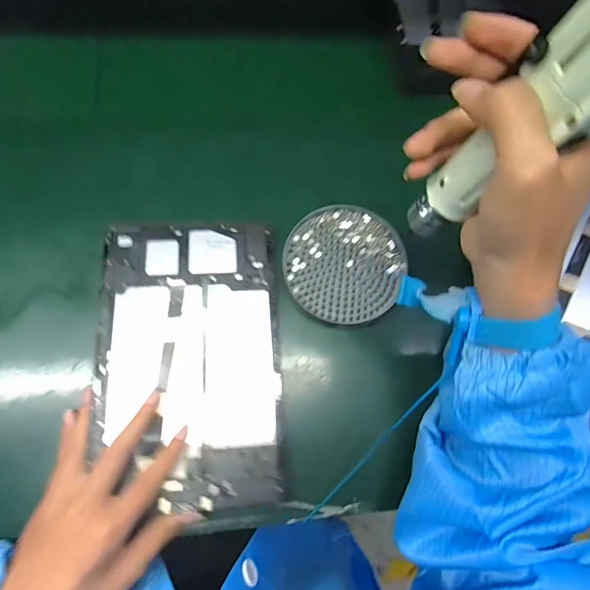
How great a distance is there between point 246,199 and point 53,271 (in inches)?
9.06

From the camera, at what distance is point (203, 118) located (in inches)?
18.35

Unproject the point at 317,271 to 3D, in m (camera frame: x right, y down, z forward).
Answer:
(0.021, -0.022, 0.389)

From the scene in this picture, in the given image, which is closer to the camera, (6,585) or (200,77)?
(6,585)

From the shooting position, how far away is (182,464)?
0.327 metres

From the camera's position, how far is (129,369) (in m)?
0.346

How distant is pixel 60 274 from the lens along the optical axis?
1.231 feet

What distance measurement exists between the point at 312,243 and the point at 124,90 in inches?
9.78

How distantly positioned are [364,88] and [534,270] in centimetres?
40.9

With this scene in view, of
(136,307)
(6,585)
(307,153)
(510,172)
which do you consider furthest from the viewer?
(307,153)

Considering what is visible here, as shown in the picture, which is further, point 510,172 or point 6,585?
point 6,585

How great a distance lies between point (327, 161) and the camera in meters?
0.537

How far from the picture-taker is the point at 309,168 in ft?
1.746

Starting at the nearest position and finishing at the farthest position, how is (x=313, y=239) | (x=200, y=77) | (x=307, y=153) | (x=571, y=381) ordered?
(x=571, y=381) → (x=313, y=239) → (x=200, y=77) → (x=307, y=153)

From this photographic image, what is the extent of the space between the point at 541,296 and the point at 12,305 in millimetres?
411

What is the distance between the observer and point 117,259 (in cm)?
36.9

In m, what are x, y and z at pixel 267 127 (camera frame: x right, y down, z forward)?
(-0.034, -0.207, 0.509)

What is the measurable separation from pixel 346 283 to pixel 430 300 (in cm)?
12.7

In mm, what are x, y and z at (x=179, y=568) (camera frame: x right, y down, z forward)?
(-107, 254, 382)

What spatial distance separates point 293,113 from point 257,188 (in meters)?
0.104

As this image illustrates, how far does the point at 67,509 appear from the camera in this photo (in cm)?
28.4

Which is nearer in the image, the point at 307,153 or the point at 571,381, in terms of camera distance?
the point at 571,381

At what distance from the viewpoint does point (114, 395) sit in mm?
339
